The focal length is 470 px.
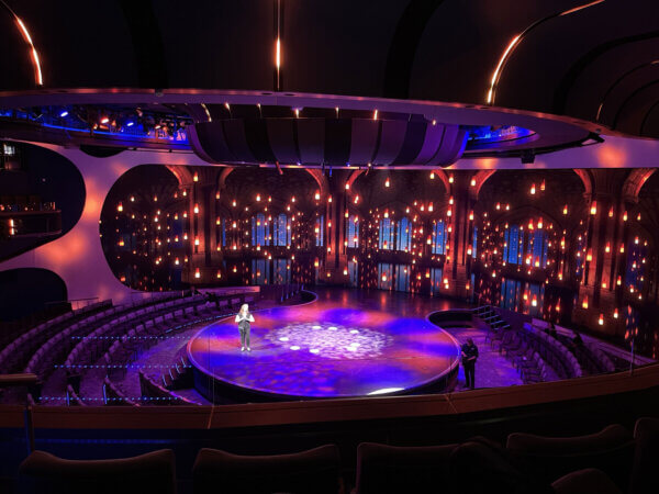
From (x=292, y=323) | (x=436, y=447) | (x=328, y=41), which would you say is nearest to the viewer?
(x=436, y=447)

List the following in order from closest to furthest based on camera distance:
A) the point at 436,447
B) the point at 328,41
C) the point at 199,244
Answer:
1. the point at 436,447
2. the point at 328,41
3. the point at 199,244

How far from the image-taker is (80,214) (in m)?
14.9

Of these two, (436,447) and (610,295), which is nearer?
(436,447)

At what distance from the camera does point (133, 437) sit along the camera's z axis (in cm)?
210

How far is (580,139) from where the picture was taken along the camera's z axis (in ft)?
28.1

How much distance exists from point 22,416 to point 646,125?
629 centimetres

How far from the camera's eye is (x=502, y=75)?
12.2 feet

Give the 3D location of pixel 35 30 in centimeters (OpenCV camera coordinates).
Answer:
(-202, -149, 322)

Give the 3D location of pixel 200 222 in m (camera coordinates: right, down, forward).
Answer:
(-5.04, -0.97, 18.27)

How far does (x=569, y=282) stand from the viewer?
51.7 ft

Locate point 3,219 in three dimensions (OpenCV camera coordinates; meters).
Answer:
(-7.99, -0.69, 11.48)

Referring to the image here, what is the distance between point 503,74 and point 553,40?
0.41 m

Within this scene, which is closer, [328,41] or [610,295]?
[328,41]

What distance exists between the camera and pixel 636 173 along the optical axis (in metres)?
12.5

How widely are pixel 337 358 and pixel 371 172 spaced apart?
38.8ft

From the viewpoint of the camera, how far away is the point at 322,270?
19.5 meters

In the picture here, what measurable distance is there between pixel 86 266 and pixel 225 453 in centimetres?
1519

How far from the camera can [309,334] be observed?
11.6m

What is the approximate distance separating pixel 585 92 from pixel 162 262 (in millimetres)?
17494

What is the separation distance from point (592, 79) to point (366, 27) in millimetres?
2264

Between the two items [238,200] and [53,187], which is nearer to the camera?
[53,187]

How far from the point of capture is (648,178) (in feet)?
42.3
